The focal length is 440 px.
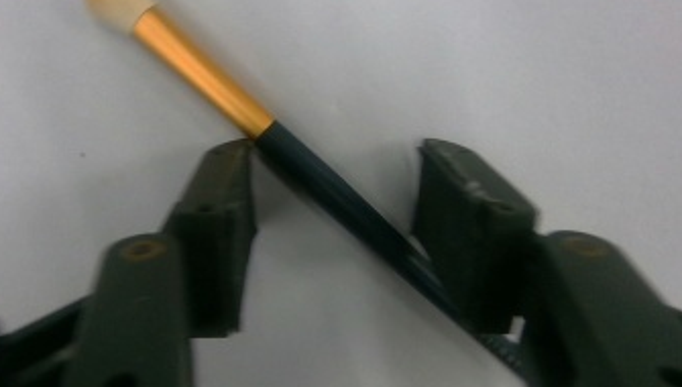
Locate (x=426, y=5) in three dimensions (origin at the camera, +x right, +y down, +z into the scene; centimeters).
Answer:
(1.9, -4.2, 10.0)

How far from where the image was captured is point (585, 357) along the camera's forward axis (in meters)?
0.06

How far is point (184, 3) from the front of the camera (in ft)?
0.31

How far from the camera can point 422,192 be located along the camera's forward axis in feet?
0.34

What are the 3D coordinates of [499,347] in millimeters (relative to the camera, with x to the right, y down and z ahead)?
(40, 39, 115)

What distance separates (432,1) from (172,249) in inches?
3.02

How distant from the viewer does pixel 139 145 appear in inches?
3.93

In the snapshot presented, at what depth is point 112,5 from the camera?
0.295 feet

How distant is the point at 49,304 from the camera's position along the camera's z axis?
4.16 inches

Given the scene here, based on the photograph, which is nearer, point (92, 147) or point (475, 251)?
point (475, 251)

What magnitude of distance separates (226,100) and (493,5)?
6.3 cm

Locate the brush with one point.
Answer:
(210, 76)

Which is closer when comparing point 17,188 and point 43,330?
point 43,330

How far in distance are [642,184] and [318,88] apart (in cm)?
8.3

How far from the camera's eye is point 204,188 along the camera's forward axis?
0.246 ft

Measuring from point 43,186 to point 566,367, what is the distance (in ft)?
0.36

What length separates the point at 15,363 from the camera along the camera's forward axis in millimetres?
58
